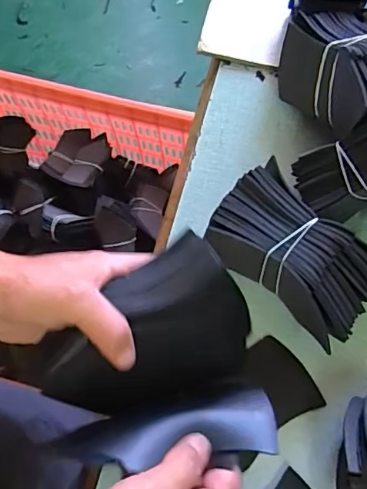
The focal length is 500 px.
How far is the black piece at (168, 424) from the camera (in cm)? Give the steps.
Opposite edges: (46, 448), (270, 400)
Actual size ≈ 14.9 cm
Size in the image = sqrt((270 - 46)^2 + (448 - 400)^2) = 229 px
Depth = focal length * actual size / size in the image = 500 * 14.9 / 229 = 32.5 cm
